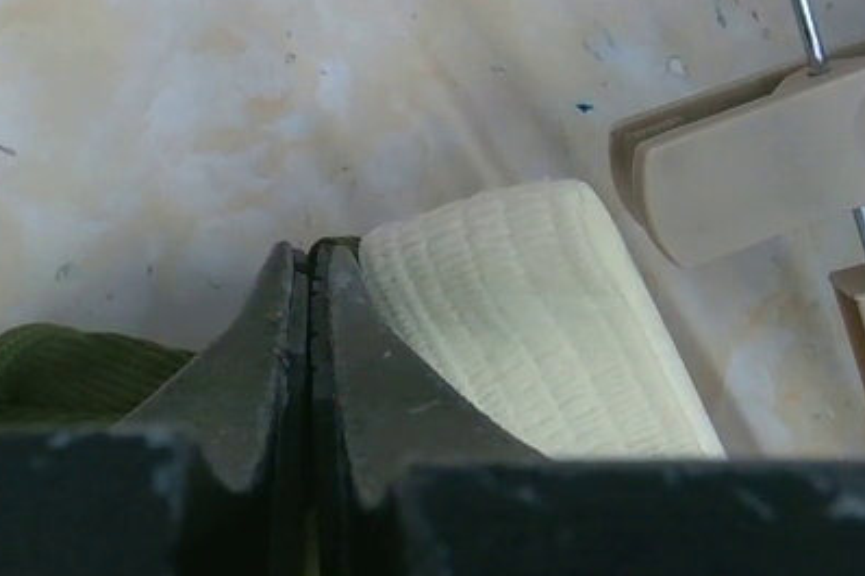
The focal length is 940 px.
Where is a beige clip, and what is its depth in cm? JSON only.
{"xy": [787, 148], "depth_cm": 13.6}
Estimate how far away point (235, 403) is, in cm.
8.6
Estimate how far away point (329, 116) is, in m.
0.213
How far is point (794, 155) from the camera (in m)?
0.136
